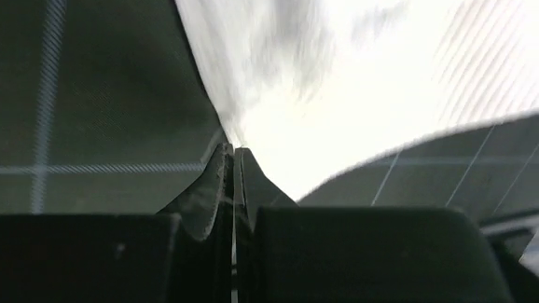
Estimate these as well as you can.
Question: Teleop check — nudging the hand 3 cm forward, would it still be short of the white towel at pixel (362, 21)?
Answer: Yes.

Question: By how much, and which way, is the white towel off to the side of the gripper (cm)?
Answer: 6.2 right

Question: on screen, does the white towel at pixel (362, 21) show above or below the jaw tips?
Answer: Above.

